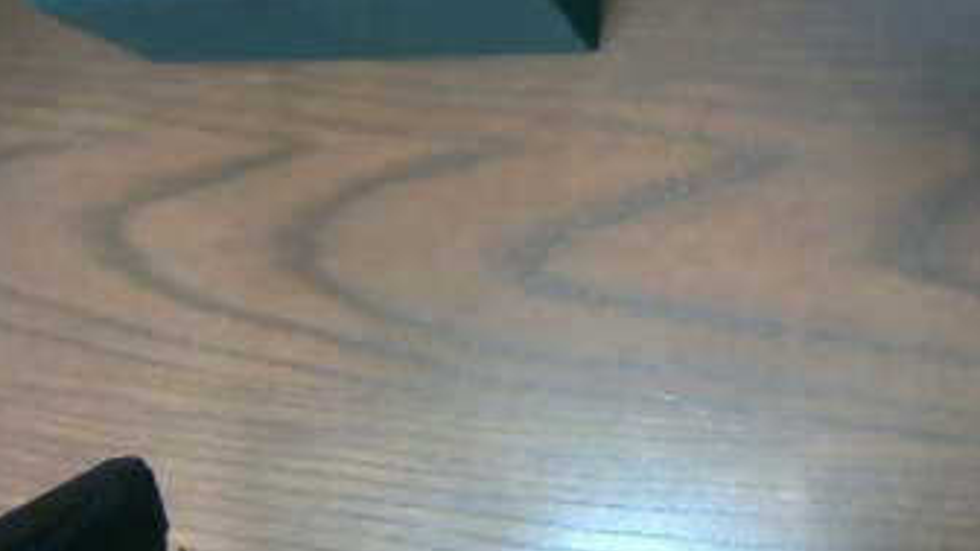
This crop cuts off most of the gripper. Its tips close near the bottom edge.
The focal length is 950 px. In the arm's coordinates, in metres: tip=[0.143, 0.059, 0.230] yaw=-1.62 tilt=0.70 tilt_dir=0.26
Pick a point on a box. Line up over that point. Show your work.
Box: at (506, 10)
Going straight down, the gripper lands at: (783, 447)
Gap right in the picture ≈ -0.090 m
Gap up in the picture ≈ 0.151 m
Picture right, in the arm's axes = (cos(yaw), sin(yaw)) = (cos(-1.62), sin(-1.62)) = (-0.049, -0.999)
Picture up, in the arm's axes = (-sin(yaw), cos(yaw)) = (0.999, -0.049)
Move = gap right × picture right + gap up × picture up = -0.090 × (-0.049, -0.999) + 0.151 × (0.999, -0.049) = (0.155, 0.083) m
Target = tip + move = (0.143, 0.059) + (0.155, 0.083) = (0.298, 0.142) m
Distance to move = √(0.155² + 0.083²) = 0.176 m
Lined up before the move (within 0.02 m)? 0.176 ≥ 0.02, so no
